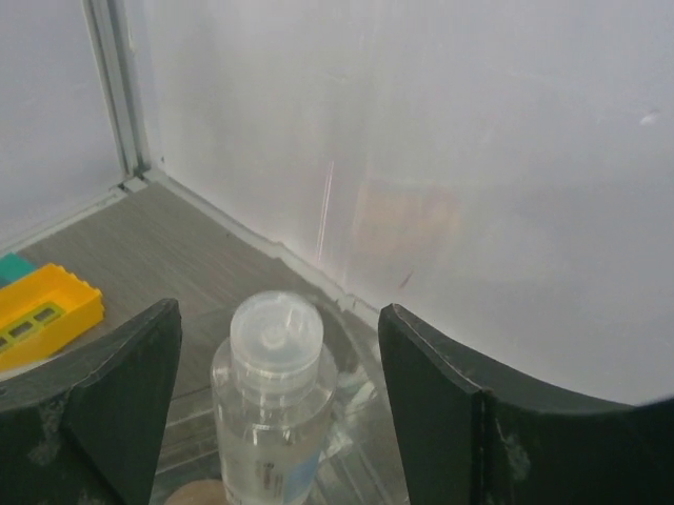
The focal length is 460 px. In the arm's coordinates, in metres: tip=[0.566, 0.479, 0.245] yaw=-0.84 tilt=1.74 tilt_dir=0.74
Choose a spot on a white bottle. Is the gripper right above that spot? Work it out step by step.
White bottle: at (272, 362)
Going straight down, the gripper lands at: (278, 313)
Error right in the image ≈ -0.002 m
Error up in the image ≈ -0.025 m
Image right, in the arm's axes = (cos(yaw), sin(yaw)) = (cos(-0.84), sin(-0.84)) = (0.667, -0.745)
Image up, in the arm's axes = (-sin(yaw), cos(yaw)) = (0.745, 0.667)
Move = error right × image right + error up × image up = -0.002 × (0.667, -0.745) + (-0.025) × (0.745, 0.667) = (-0.020, -0.015) m
Target = tip + move = (0.566, 0.479) + (-0.020, -0.015) = (0.546, 0.464) m
Length of the move = √((-0.020)² + (-0.015)²) = 0.025 m
Lined up (within 0.02 m)? 0.025 ≥ 0.02, so no
